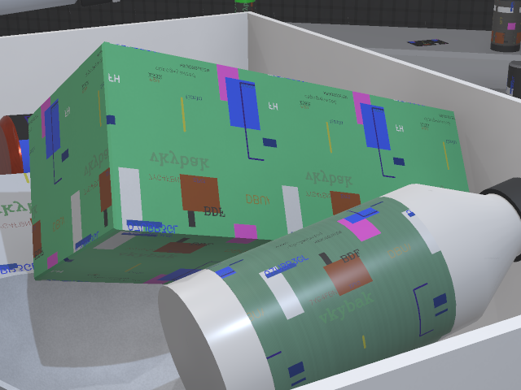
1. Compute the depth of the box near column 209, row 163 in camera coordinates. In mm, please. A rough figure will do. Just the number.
325
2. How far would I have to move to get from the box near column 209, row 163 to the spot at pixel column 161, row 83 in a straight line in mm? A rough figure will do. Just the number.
35
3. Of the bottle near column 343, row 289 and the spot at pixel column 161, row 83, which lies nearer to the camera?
bottle near column 343, row 289
